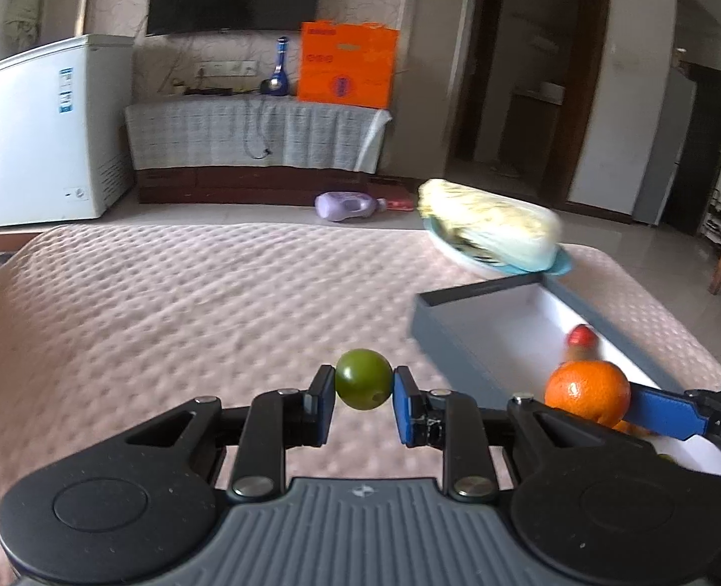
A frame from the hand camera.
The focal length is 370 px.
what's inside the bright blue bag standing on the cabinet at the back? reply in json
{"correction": "the bag on the cabinet is orange, not blue", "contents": "can't be seen"}
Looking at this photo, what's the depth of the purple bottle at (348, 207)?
5.4 ft.
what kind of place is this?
a room in a home
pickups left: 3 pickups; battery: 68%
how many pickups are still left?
3 pickups
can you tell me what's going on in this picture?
a gripper holds a small round green thing between its tips above a quilted pinkish cover, with an open box of fruit on the right and a cabinet and white freezer in the background.
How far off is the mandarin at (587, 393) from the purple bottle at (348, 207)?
5.2 ft.
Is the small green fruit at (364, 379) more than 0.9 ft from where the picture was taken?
No.
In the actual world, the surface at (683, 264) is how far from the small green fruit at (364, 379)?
10.7 ft.
